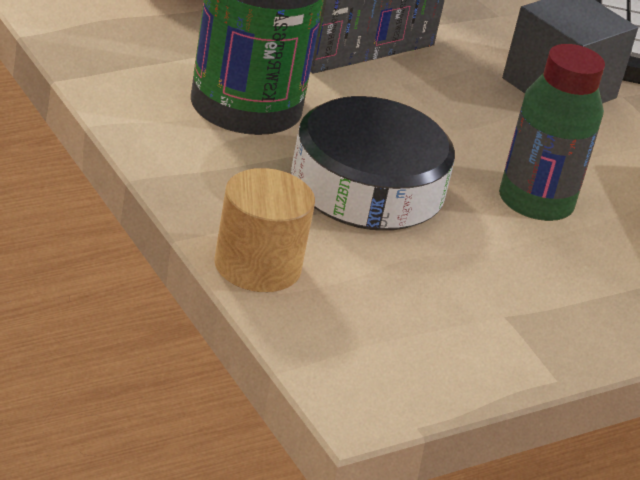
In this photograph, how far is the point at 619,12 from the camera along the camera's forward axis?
114.6cm

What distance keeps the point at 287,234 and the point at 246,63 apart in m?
0.14

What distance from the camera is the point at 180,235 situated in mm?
903

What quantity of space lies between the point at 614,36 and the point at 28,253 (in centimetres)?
105.4

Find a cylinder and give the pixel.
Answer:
(264,229)

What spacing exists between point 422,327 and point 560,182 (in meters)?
0.13

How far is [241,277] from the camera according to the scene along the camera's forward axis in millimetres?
872

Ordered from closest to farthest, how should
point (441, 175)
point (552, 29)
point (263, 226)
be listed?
point (263, 226) → point (441, 175) → point (552, 29)

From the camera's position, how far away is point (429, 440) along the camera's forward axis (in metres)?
0.81

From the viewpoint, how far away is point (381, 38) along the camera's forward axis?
1071 millimetres

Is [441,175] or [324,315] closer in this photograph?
[324,315]

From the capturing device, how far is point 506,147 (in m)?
1.02

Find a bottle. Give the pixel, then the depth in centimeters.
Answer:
[555, 135], 93.6 centimeters

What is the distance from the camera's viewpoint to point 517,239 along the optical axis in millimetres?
949

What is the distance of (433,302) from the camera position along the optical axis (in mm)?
892

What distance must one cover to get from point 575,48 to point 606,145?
11.6cm

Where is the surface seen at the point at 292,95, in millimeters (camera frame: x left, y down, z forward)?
(15, -80, 985)

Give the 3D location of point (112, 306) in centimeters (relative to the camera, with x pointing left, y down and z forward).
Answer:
(22.4, 7.2, 191.5)

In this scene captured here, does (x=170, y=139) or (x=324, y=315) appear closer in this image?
(x=324, y=315)
